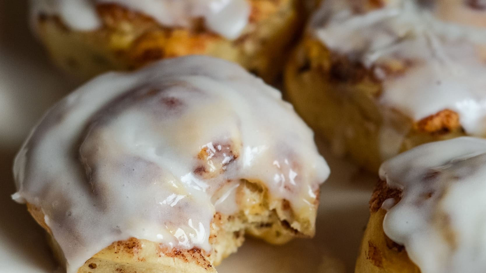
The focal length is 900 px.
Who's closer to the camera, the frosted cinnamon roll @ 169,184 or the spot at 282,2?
The frosted cinnamon roll @ 169,184.
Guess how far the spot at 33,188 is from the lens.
About 20.8 centimetres.
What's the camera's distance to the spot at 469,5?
About 25.8 centimetres.
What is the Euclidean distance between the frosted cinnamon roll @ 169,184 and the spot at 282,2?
About 9.1 centimetres.
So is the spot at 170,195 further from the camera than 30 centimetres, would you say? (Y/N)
N.
